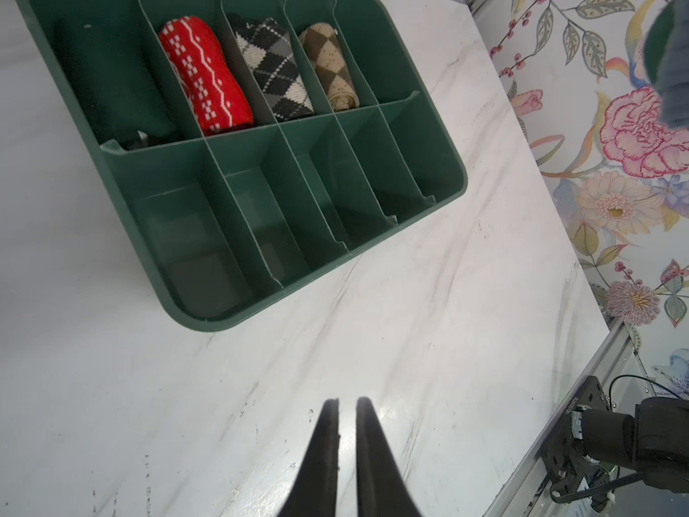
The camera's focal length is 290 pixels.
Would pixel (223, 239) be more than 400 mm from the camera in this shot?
no
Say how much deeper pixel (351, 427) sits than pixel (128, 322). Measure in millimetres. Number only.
61
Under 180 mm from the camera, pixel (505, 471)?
no
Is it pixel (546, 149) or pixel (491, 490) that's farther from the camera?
pixel (546, 149)
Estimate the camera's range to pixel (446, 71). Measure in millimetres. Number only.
507
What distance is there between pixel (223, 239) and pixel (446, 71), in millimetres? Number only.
483
